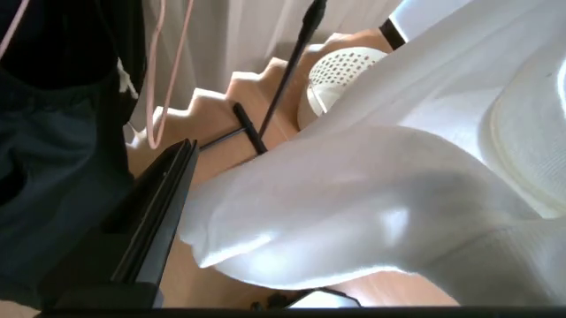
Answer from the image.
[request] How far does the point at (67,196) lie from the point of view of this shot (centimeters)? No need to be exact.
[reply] It's about 38 centimeters away.
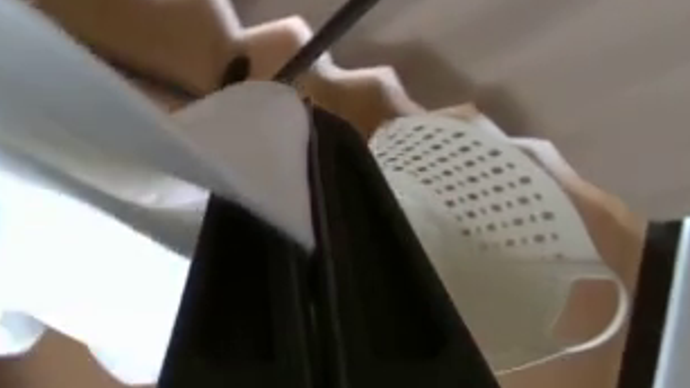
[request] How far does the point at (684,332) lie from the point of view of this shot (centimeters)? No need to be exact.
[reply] It's about 153 centimeters away.
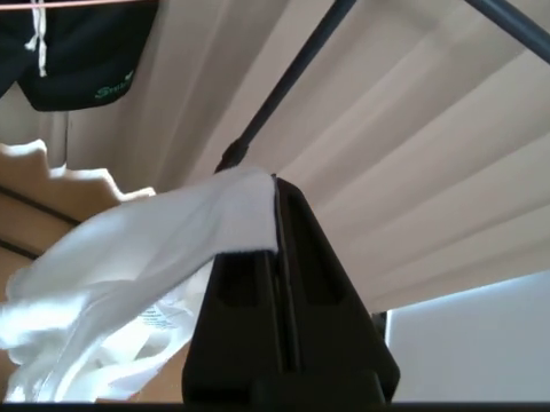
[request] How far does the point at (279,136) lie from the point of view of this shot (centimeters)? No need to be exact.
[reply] It's about 99 centimeters away.
